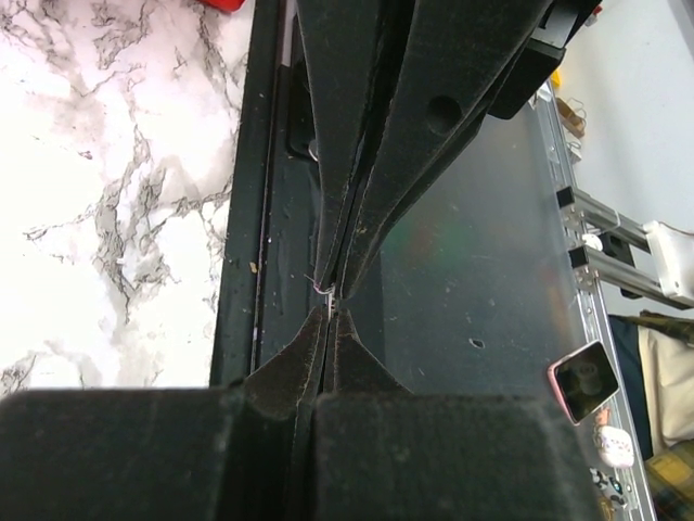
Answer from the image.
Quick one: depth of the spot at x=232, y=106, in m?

0.393 m.

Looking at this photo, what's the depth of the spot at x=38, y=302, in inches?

10.3 in.

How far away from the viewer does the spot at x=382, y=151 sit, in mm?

104 mm.

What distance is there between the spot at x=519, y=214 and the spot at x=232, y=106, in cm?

43.7 cm.

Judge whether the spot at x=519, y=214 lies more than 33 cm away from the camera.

Yes.

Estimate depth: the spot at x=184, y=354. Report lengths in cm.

30.0 cm.

